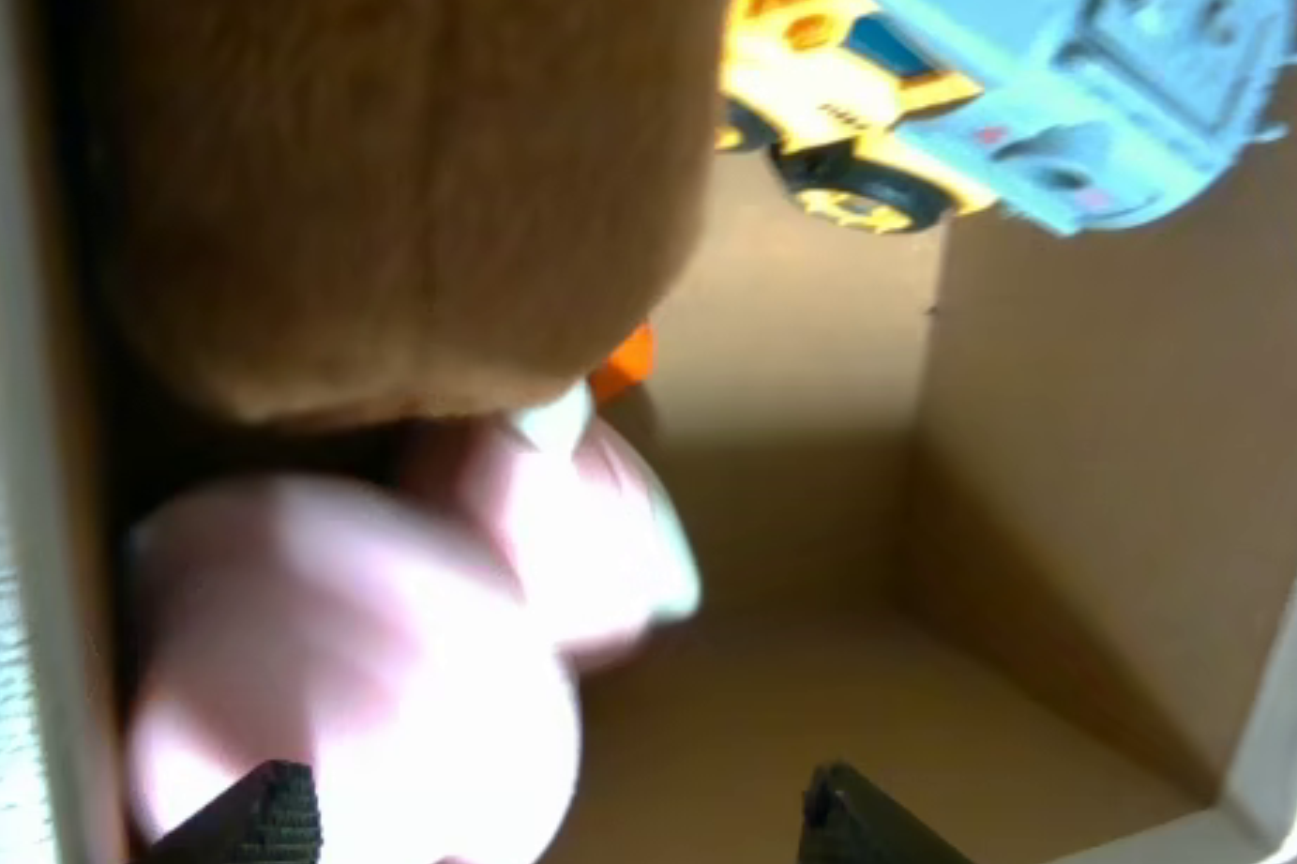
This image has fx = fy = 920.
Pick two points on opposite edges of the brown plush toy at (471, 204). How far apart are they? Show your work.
True size ≈ 6.2 cm
Edges: (119, 204), (699, 204)
Apparent size = 699 − 119 = 580 px
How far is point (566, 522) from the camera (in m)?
0.144
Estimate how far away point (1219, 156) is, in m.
0.141
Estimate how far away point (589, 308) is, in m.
0.103
